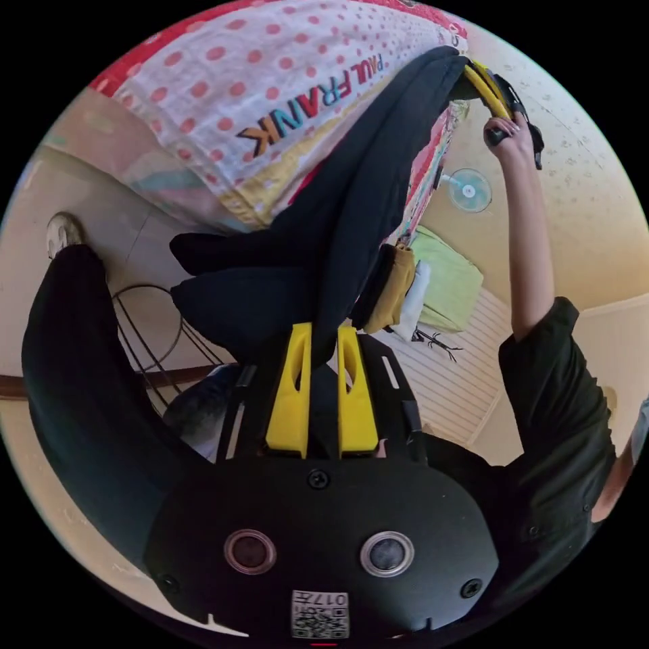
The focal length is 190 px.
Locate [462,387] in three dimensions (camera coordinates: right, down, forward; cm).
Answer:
(208.2, 85.4, 247.5)

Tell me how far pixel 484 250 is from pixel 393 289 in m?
2.222

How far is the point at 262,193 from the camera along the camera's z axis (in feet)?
0.467

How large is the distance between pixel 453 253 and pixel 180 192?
288.3 centimetres

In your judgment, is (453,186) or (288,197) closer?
(288,197)

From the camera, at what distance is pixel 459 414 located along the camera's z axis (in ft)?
8.104

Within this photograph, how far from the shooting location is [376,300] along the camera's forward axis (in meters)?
0.702

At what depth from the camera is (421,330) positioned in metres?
2.536

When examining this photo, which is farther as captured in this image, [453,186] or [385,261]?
[453,186]

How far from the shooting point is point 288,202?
0.555 feet

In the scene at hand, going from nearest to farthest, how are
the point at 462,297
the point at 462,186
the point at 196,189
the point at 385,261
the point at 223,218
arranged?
the point at 196,189
the point at 223,218
the point at 385,261
the point at 462,186
the point at 462,297

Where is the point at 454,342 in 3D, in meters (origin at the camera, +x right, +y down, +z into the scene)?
(1.892, 0.145, 2.499)

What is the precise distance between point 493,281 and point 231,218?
128.24 inches

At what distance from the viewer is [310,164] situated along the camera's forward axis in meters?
0.141

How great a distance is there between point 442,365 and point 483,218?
204.6 cm

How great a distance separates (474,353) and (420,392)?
3.512 ft

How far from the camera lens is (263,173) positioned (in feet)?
0.403

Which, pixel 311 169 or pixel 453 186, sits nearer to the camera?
pixel 311 169

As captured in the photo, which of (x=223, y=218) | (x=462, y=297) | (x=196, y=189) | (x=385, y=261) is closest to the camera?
(x=196, y=189)

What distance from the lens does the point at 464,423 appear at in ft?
8.004

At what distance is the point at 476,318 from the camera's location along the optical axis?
2.428m

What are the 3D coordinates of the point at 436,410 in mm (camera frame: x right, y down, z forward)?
(1688, 1204, 2564)

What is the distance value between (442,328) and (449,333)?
20.0 centimetres
